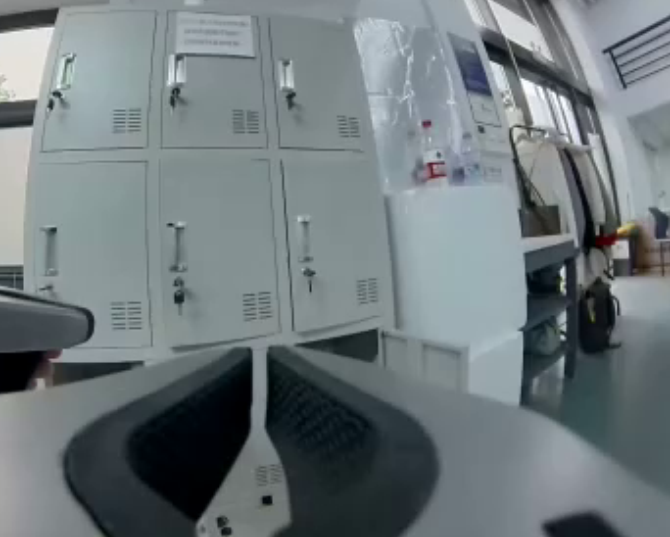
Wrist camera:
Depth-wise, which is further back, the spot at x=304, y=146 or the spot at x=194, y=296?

The spot at x=304, y=146

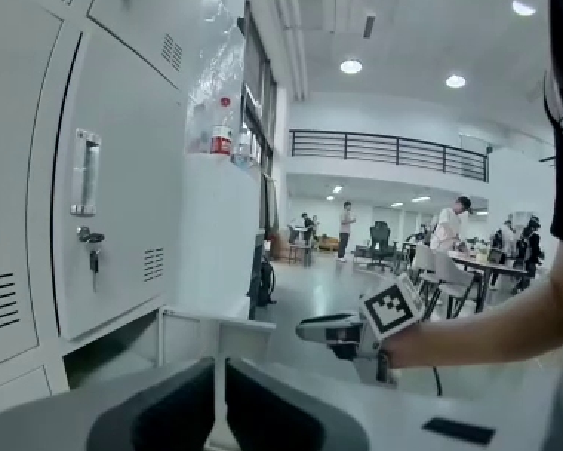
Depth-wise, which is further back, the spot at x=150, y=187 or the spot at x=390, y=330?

The spot at x=150, y=187

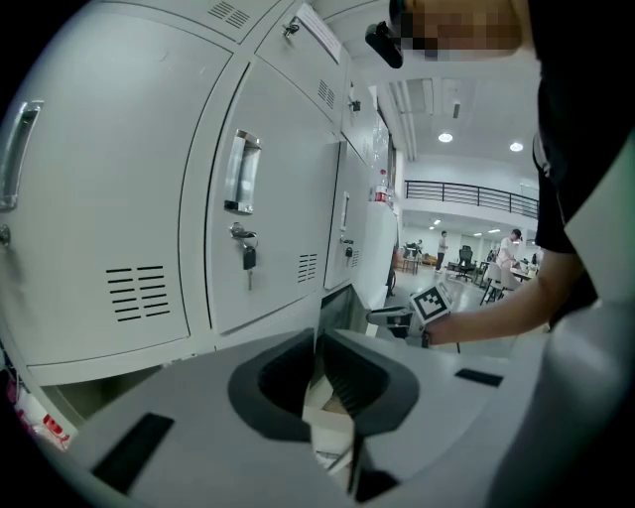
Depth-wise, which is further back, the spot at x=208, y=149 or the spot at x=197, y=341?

The spot at x=197, y=341

